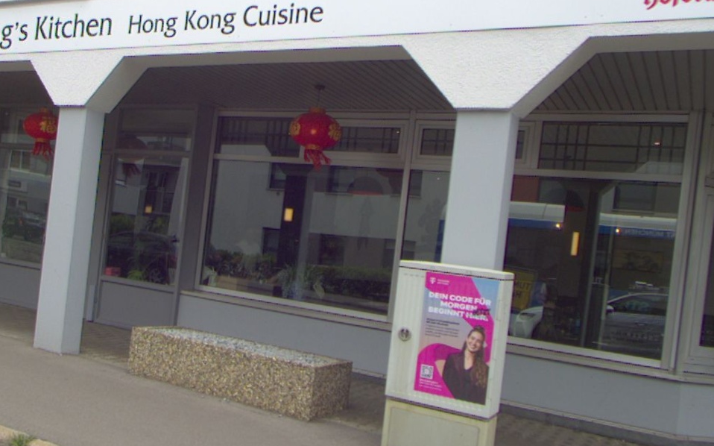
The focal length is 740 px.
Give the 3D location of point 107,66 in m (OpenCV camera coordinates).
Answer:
(-2.53, -1.53, 7.24)

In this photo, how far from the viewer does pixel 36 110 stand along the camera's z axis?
11526mm

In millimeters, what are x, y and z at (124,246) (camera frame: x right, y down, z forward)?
(-3545, 341, 10844)

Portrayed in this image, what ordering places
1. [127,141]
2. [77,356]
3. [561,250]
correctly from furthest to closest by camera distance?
[561,250]
[127,141]
[77,356]

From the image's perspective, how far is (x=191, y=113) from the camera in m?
10.3

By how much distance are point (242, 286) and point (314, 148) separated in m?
2.74

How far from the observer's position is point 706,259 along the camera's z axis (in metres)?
7.59

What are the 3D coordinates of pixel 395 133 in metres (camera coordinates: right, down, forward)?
(0.47, -1.14, 10.03)

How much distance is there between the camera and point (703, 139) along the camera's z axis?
756cm

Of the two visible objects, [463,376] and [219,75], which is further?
[219,75]

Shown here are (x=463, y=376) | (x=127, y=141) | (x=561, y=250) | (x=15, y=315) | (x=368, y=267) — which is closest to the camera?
(x=463, y=376)

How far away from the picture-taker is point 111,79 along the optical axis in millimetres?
7268

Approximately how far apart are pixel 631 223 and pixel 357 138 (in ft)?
29.6

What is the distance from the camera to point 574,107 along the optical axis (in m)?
7.97

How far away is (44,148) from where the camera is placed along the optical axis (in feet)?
31.3

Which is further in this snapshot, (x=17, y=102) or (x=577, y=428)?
(x=17, y=102)

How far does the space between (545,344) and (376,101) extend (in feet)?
10.3

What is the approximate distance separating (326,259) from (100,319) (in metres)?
4.40

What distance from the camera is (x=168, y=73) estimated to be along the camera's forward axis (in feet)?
26.3

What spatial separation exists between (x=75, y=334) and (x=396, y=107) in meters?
4.39

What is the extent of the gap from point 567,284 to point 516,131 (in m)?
12.7

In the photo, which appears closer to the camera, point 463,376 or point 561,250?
point 463,376

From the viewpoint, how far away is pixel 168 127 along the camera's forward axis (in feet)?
37.5
